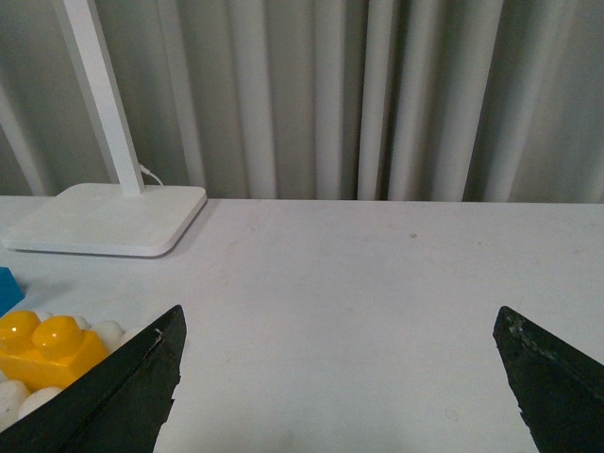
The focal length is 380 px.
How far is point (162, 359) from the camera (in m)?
0.09
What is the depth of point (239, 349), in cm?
30.9
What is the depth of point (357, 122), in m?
0.53
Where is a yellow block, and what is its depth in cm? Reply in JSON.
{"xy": [51, 353], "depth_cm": 22.9}
